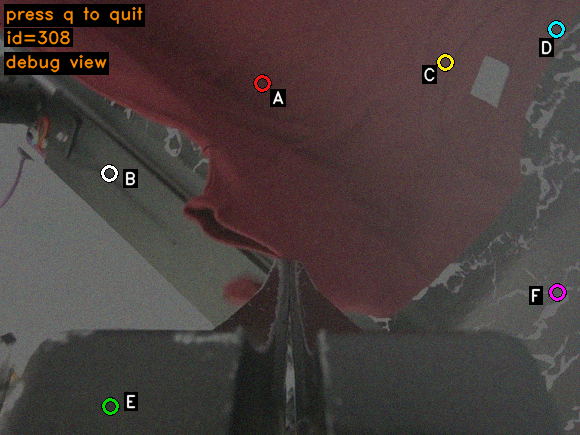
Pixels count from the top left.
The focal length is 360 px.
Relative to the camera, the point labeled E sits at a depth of 0.030 m.
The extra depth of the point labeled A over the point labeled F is 0.080 m.
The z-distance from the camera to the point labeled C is 0.310 m.
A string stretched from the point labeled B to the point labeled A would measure 0.279 m.
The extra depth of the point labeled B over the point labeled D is 0.240 m.
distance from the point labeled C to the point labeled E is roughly 0.353 m
